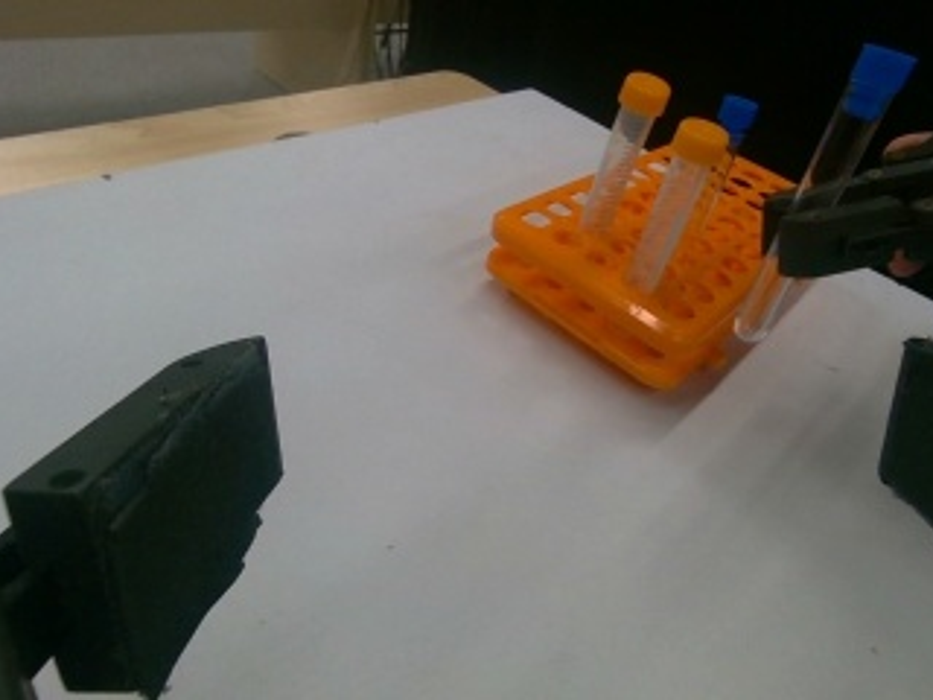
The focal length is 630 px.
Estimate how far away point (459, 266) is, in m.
0.370
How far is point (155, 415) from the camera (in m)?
0.068
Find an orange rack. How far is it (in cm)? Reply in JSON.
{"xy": [660, 331], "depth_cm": 28.8}
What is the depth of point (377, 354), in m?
0.302
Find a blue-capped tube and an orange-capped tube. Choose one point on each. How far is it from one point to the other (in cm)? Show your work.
Blue-capped tube: pixel (884, 65), depth ≈ 19.7 cm
Orange-capped tube: pixel (642, 94), depth ≈ 27.7 cm
Offset across the image ≈ 6.4 cm
Depth offset = 27.7 − 19.7 = 8.0 cm
Distance = √(offset across the image² + depth offset²) = √(6.4² + 8.0²) = 10.2 cm
